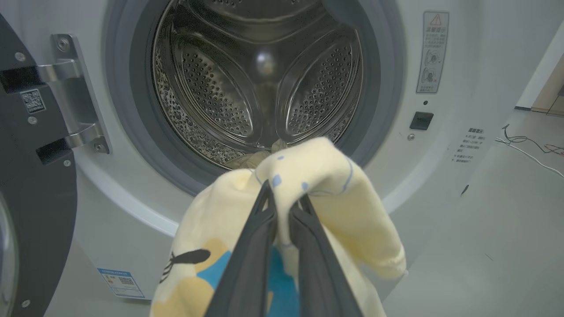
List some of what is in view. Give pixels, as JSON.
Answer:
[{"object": "drum", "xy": [220, 96]}]

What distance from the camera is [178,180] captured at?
0.976ft

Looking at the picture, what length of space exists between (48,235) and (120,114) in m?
0.149

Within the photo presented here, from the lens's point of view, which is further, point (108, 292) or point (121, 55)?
point (108, 292)

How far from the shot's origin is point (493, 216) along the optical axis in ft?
2.676

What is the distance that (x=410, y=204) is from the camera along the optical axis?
0.306 m

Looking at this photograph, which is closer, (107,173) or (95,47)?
(95,47)

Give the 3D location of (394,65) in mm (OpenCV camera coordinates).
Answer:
(116, -90, 219)

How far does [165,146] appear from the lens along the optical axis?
28.8cm

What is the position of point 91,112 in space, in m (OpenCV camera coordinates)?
(-0.216, -0.046, 0.237)

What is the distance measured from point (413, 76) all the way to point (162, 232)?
1.312 ft

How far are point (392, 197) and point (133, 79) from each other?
14.19 inches

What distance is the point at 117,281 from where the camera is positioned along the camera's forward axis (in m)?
0.413

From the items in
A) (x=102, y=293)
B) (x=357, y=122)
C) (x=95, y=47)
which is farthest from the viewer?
(x=102, y=293)

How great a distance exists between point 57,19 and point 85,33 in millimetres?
26

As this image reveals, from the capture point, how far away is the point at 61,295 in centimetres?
45.1

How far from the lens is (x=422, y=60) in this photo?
8.69 inches

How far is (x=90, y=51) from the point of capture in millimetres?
203
